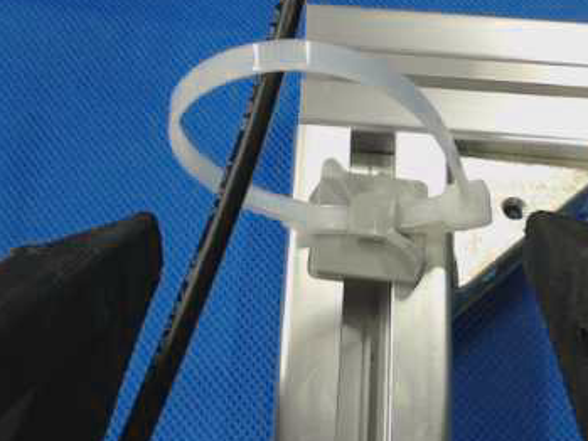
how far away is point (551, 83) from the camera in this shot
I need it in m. approximately 0.212 meters
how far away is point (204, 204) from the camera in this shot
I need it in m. approximately 0.232 meters
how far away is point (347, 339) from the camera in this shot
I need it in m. approximately 0.195 meters
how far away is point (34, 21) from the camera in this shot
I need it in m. approximately 0.254 meters
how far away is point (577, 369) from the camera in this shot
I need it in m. approximately 0.138 meters
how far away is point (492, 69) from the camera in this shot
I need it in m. approximately 0.213 meters
